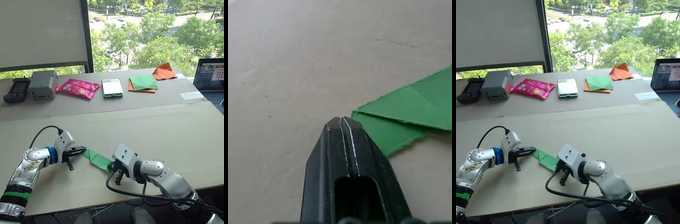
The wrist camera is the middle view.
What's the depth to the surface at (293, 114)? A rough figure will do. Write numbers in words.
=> eleven centimetres
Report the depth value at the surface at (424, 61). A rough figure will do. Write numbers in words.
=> fourteen centimetres
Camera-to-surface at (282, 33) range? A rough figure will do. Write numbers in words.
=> fifteen centimetres
